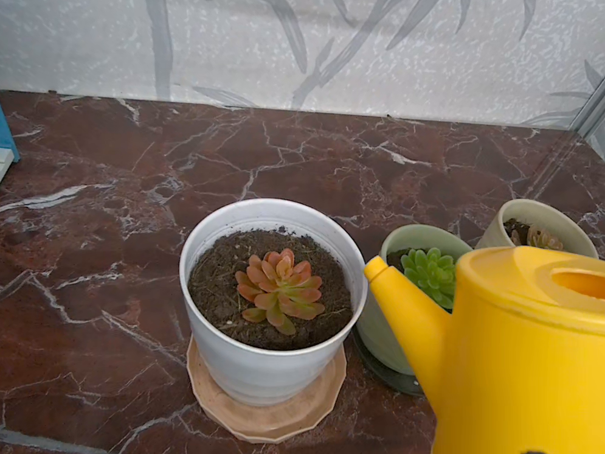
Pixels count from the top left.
* **depth to the succulent pot at 269,360:** 9 in
* **more remote of the watering can at 546,373 and the point at 170,267:** the point at 170,267
* **the point at 14,216 camera distance:** 16 in
* **depth reading for the point at 110,211:** 17 in
* **the point at 468,84 depth value:** 29 in
